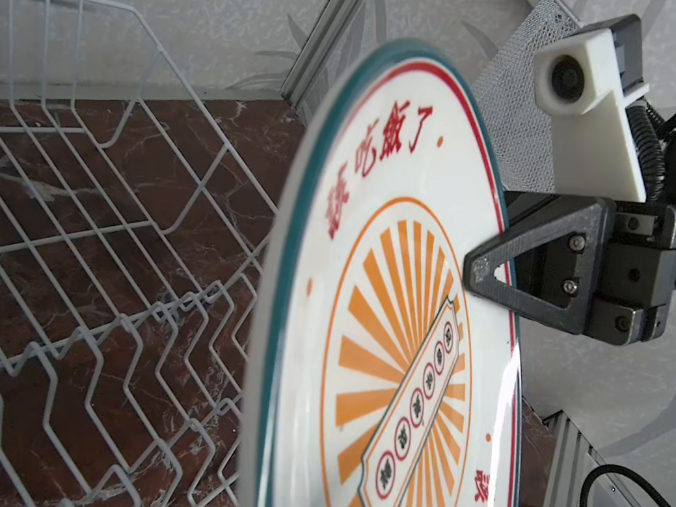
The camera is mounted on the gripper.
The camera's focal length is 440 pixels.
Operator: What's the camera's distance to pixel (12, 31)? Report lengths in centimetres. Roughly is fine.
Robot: about 47 centimetres
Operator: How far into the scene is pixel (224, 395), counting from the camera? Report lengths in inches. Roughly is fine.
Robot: about 16 inches
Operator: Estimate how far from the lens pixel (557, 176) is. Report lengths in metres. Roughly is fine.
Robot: about 0.24 metres
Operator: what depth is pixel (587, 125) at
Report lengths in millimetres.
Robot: about 215 millimetres
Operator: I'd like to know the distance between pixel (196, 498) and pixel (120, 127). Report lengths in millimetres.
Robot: about 380 millimetres
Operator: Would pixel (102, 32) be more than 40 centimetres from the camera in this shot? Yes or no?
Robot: yes
